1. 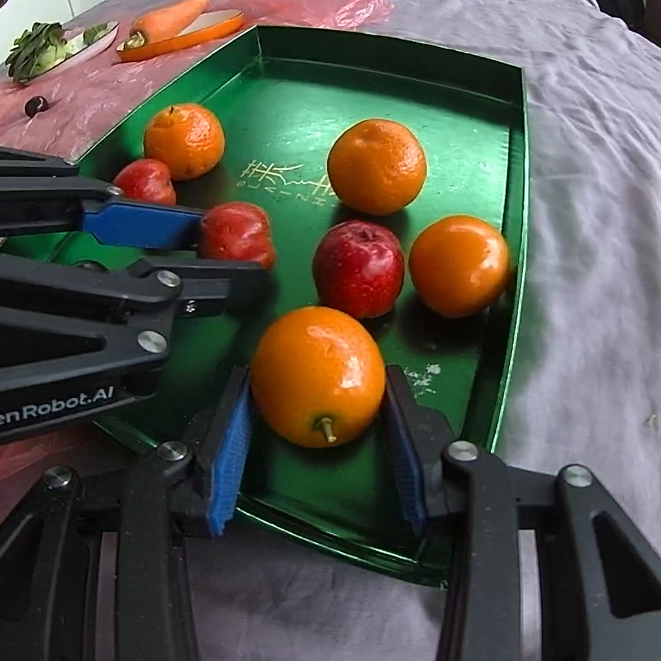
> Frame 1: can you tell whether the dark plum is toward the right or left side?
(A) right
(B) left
(B)
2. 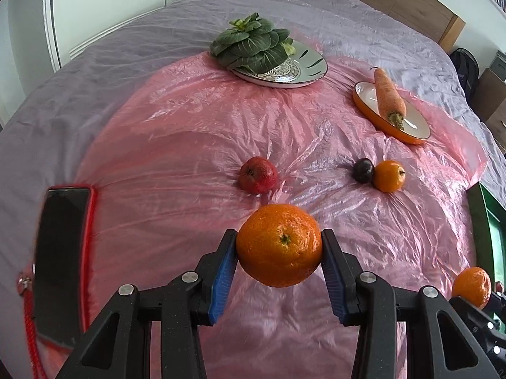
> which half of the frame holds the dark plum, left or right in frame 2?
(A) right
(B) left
(A)
